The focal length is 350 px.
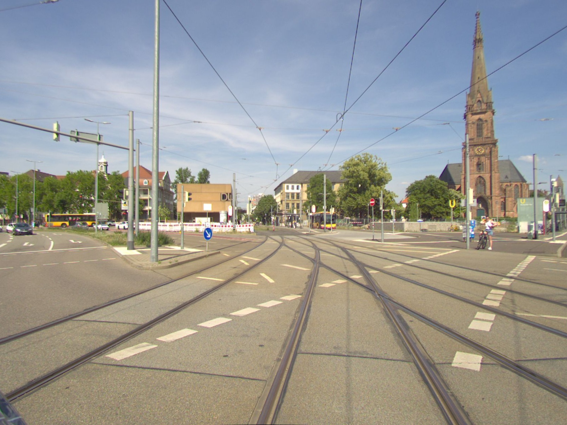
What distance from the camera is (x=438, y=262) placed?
1440 cm

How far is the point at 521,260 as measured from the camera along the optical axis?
616 inches

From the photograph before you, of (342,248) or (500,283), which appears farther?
(342,248)

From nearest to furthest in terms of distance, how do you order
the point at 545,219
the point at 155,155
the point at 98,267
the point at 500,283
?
the point at 500,283
the point at 155,155
the point at 98,267
the point at 545,219

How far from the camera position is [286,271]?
11.6 meters

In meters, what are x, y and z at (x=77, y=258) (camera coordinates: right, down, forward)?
(-10.03, 2.16, 16.69)

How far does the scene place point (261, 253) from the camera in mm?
19225

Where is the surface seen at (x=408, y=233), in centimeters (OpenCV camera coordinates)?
(1759, 286, 5103)

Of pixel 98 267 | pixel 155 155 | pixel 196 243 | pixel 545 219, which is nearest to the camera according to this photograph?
pixel 155 155

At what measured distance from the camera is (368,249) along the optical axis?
21.7 m

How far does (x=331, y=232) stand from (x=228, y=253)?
2888 centimetres

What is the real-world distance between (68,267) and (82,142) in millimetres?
7066

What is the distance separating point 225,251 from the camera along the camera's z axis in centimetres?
2083

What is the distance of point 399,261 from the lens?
14779mm

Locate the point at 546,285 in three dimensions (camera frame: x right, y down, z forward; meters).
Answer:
(6.56, 1.79, 9.18)

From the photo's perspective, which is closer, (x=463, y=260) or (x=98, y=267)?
(x=98, y=267)

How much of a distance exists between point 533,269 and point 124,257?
53.8 feet

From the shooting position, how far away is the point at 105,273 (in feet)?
37.3

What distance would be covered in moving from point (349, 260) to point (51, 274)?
11525 mm

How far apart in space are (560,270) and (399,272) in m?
5.61

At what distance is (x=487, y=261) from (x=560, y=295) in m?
7.54

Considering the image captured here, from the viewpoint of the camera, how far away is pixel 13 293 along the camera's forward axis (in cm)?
814
